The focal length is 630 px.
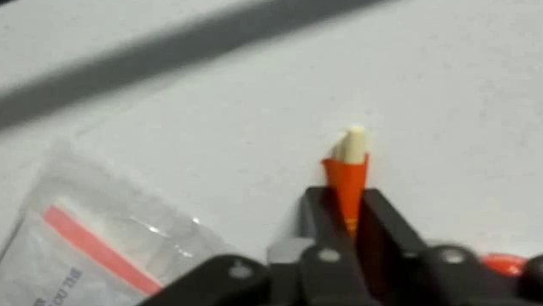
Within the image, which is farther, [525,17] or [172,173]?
[172,173]

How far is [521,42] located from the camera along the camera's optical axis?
15.5 cm

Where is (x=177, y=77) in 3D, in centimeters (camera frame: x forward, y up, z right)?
(16.4, 2.0, -2.5)

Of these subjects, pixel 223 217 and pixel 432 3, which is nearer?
pixel 432 3

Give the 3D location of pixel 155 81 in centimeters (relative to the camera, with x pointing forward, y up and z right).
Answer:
(16.4, 1.9, -3.1)

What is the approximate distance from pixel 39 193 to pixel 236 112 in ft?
0.207

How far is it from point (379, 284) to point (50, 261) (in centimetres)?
9.5

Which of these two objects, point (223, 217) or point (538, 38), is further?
point (223, 217)

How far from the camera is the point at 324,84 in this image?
0.530 feet

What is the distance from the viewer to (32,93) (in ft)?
0.552

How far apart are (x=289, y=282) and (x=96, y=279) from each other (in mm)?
77

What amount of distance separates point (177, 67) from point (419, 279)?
81mm

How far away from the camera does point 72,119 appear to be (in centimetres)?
17.0

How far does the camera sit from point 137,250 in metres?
0.180

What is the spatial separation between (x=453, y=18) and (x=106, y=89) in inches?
3.54

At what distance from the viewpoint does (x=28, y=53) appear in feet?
0.539

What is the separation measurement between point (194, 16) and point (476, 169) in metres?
0.083

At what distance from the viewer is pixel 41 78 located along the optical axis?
0.166 m

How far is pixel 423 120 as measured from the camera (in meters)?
0.163

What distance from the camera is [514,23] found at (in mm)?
153

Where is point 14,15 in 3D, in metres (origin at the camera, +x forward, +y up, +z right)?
(0.161, 0.036, -0.067)
